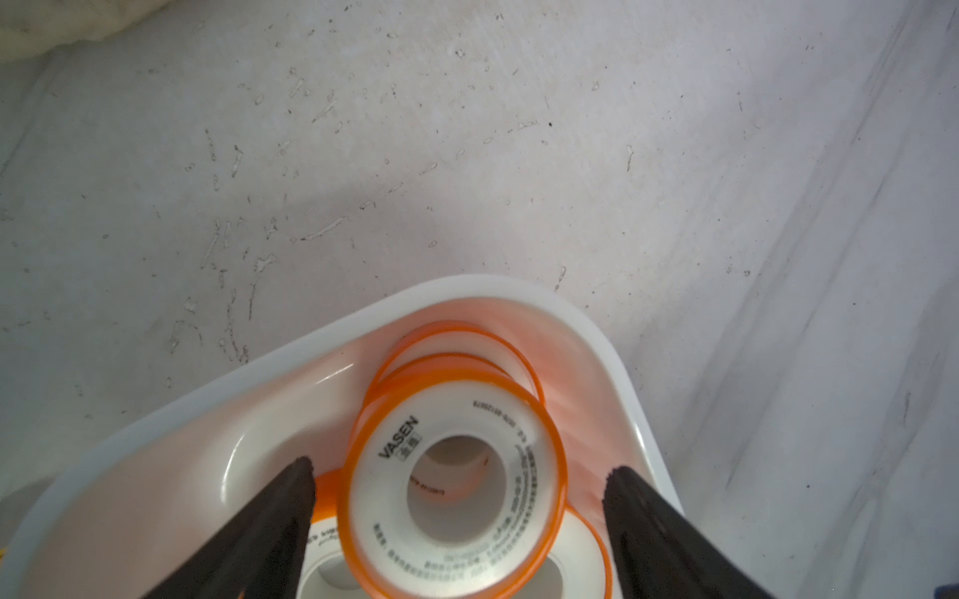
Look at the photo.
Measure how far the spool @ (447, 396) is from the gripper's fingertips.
0.024 m
